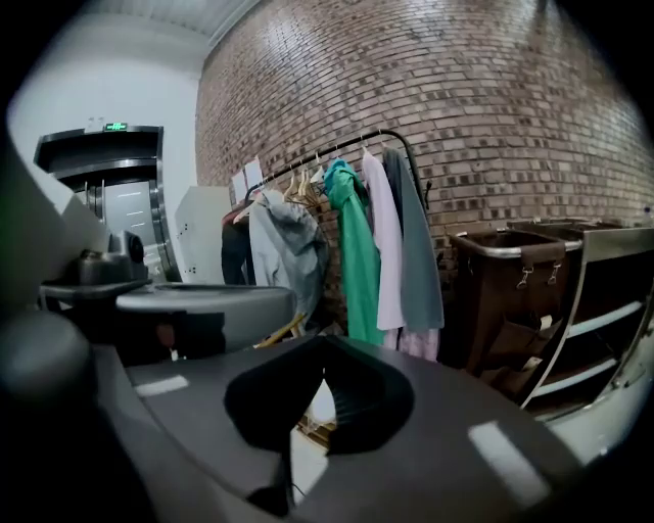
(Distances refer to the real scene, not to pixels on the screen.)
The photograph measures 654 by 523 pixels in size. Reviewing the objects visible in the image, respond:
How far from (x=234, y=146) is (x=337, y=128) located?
3.726 ft

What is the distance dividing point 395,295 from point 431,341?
0.270 metres

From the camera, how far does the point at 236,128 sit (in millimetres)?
1120

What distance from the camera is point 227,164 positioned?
4.289 feet

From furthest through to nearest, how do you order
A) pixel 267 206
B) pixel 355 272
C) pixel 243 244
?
1. pixel 243 244
2. pixel 267 206
3. pixel 355 272

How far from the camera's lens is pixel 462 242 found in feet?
1.319

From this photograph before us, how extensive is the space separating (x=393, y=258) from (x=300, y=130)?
1.064 meters

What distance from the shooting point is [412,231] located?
0.370 metres

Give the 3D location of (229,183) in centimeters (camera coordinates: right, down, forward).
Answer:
(-101.9, -80.7, 133.9)

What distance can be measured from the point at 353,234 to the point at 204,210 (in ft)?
4.808

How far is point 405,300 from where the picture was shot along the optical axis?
420 millimetres

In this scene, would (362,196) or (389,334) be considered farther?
(389,334)

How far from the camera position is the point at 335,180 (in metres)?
0.463

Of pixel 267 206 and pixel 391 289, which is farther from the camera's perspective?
pixel 267 206

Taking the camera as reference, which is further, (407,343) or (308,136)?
(308,136)

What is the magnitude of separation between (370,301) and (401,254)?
0.608 ft

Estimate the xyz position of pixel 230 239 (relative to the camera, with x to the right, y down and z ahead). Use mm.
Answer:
(-545, -121, 775)

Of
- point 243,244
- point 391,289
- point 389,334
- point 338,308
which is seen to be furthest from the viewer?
point 338,308

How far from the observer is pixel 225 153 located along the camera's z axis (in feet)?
4.216

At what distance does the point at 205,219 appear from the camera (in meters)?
1.197

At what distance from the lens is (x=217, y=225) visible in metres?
1.281

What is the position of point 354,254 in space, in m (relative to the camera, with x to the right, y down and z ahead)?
(0.085, -0.020, 0.495)

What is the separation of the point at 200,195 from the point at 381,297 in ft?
5.463
